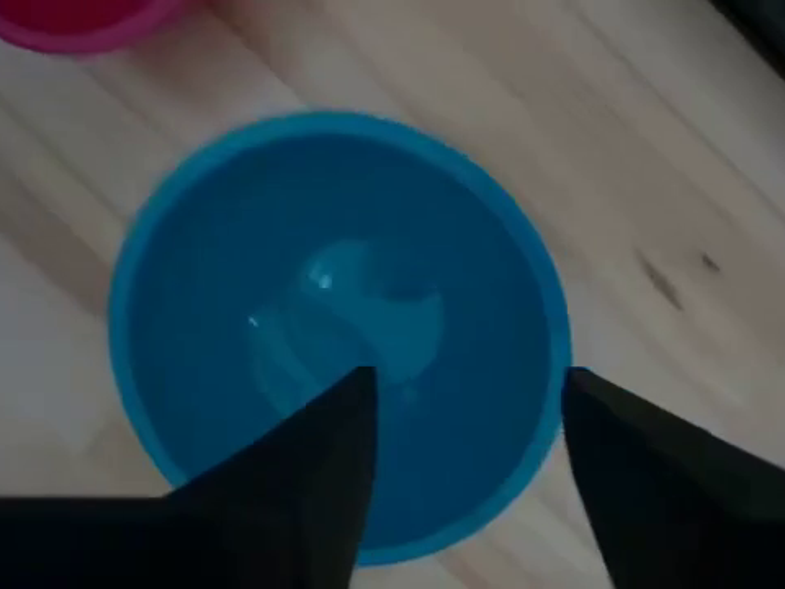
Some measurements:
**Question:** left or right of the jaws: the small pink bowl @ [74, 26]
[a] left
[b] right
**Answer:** a

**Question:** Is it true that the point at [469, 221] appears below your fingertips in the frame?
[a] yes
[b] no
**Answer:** b

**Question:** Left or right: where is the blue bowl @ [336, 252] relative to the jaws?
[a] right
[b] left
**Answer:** b

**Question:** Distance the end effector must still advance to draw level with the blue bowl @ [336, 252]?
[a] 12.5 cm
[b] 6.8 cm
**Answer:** a

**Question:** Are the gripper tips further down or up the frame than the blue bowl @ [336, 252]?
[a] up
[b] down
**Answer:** b

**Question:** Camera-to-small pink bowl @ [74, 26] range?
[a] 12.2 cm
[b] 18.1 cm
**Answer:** b

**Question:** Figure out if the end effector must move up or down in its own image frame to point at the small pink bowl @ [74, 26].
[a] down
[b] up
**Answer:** b

